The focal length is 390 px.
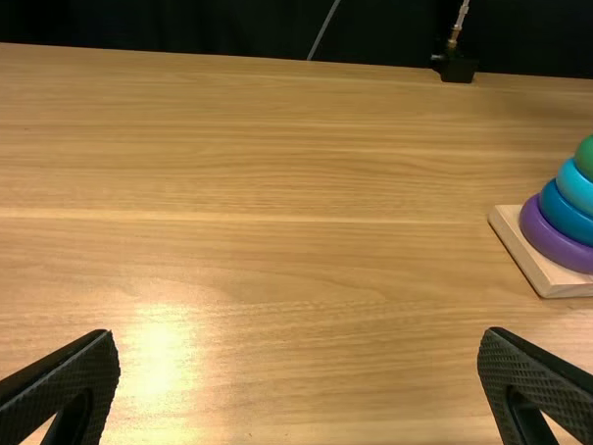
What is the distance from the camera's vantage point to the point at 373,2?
550 mm

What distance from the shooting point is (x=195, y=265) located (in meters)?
0.272

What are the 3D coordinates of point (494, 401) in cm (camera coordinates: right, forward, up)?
(4.0, 7.7, -3.6)

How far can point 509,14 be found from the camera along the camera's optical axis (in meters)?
0.569

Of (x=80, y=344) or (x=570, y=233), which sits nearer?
(x=80, y=344)

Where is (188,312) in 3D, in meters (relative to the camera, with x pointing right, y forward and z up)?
(-0.068, 0.243, -0.057)

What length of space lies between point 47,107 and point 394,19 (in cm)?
47.9

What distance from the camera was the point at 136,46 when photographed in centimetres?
56.7

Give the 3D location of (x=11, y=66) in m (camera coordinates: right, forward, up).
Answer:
(-0.364, 0.480, 0.199)

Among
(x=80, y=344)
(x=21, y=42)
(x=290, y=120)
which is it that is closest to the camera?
(x=80, y=344)

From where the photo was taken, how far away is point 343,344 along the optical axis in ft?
0.771

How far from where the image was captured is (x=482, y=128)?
46.1 cm

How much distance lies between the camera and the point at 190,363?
0.218 meters

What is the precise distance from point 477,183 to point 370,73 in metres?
0.268

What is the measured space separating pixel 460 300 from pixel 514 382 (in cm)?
21.3

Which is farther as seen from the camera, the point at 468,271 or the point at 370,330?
the point at 468,271

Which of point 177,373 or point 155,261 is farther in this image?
point 155,261

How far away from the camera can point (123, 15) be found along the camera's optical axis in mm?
541

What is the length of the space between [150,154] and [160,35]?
293 mm

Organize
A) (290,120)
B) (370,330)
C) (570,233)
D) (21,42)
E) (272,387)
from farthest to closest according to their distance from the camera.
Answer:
(21,42)
(290,120)
(570,233)
(370,330)
(272,387)

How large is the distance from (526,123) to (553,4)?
0.794ft

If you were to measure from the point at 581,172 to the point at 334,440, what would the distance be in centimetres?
23.3

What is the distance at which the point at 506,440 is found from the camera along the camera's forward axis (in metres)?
0.073
